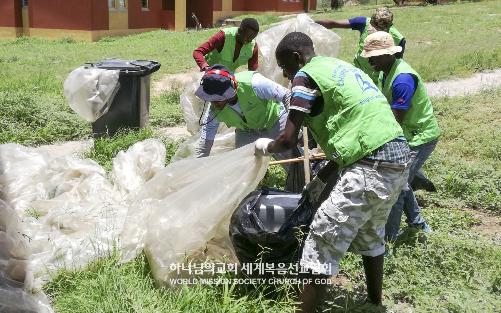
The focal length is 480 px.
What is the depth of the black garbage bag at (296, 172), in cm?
350.0
